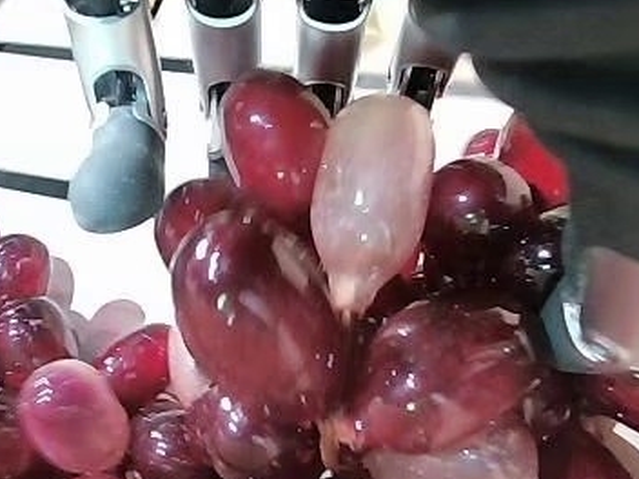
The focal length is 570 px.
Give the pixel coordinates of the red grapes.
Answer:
(304, 400)

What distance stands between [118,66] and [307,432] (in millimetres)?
81

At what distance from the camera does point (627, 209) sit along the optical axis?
0.068 metres

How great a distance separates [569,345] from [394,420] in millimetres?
33

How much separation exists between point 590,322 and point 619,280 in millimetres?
14

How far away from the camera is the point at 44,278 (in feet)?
0.557

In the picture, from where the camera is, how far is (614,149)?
0.059 meters

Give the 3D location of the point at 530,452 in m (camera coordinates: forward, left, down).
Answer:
(0.110, -0.040, 0.040)

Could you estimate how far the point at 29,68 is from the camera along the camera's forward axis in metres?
0.253

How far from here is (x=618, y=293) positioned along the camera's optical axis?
0.084m

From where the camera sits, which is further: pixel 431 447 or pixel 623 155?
pixel 431 447

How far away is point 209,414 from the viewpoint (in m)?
0.101

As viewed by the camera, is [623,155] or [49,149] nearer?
[623,155]

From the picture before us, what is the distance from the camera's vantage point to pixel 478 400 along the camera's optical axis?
3.88 inches

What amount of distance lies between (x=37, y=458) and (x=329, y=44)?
11.8cm

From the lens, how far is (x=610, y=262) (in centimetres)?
8.0

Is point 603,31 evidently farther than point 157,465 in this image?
No

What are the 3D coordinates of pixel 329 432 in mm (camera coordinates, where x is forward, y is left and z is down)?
(104, -2, 36)
